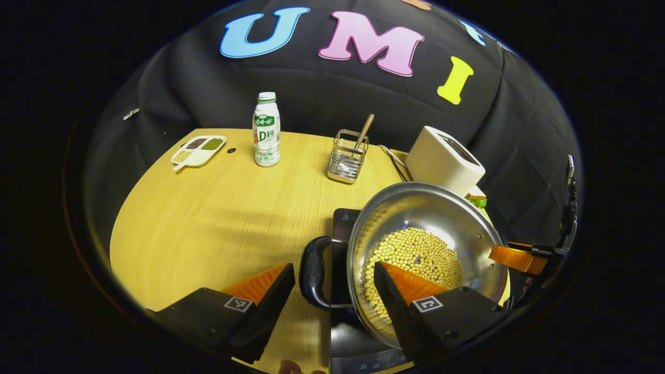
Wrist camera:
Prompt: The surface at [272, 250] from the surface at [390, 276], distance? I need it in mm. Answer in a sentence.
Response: Going straight from the surface at [272, 250] to the surface at [390, 276] covers 204 millimetres.

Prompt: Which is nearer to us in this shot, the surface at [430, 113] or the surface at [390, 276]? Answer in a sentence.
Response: Between the surface at [430, 113] and the surface at [390, 276], the one that comes first in depth is the surface at [390, 276].

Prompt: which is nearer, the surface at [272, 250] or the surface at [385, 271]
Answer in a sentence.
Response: Comparing the surface at [272, 250] and the surface at [385, 271], the smaller distance from the camera belongs to the surface at [385, 271].

